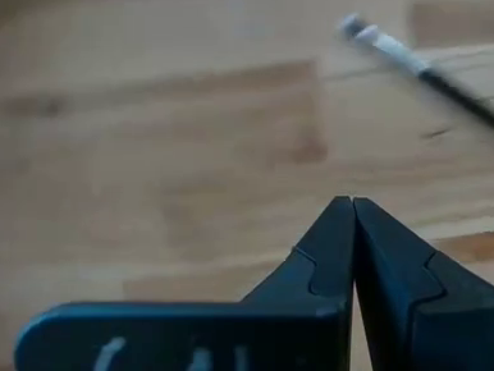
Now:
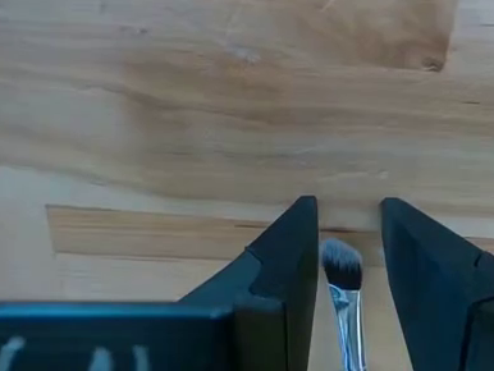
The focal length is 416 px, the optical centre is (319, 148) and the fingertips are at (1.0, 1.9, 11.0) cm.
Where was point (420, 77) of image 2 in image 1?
[318, 164]
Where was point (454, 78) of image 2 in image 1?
[336, 160]
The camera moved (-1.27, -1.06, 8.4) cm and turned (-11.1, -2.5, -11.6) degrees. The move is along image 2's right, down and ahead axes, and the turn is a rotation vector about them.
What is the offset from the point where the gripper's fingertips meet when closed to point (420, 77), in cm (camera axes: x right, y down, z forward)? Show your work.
Same point in image 1: (318, 164)
Lens distortion: small
Without the rotation = (318, 164) rotated by (11.1, 2.5, 11.6) degrees = (341, 85)
Disparity in x = 341 - 420 = -79 px
Pixels from centre = 341 - 319 = 22 px
Depth = (focal length * move right - pixels from centre * move ahead) / disparity = (416 * (-1.27) - 22 * 8.4) / (-79) = (-528.32 - 184.8) / (-79) = -713.12 / (-79) = 9.0 cm
Right of the camera = (x - centre x) * depth / focal length = (420 - 319) * 9.0 / 416 = 2.2 cm
Down from the camera = (y - centre y) * depth / focal length = (77 - 148) * 9.0 / 416 = -1.5 cm
Offset = (right, down, depth) - fingertips = (2.2, -1.5, 9.0) - (1.0, 1.9, 11.0) = (1.2, -3.4, -2.0) cm
Is that point where the fingertips would close? no
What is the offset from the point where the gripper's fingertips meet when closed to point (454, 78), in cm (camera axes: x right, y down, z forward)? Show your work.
Same point in image 1: (336, 160)
Lens distortion: small
Without the rotation = (336, 160) rotated by (11.1, 2.5, 11.6) degrees = (360, 84)
Disparity in x = 360 - 454 = -94 px
Pixels from centre = 360 - 319 = 41 px
Depth = (focal length * move right - pixels from centre * move ahead) / disparity = (416 * (-1.27) - 41 * 8.4) / (-94) = (-528.32 - 344.4) / (-94) = -872.72 / (-94) = 9.3 cm
Right of the camera = (x - centre x) * depth / focal length = (454 - 319) * 9.3 / 416 = 3.0 cm
Down from the camera = (y - centre y) * depth / focal length = (78 - 148) * 9.3 / 416 = -1.6 cm
Offset = (right, down, depth) - fingertips = (3.0, -1.6, 9.3) - (1.0, 1.9, 11.0) = (2.0, -3.5, -1.7) cm
Is that point where the fingertips would close? no
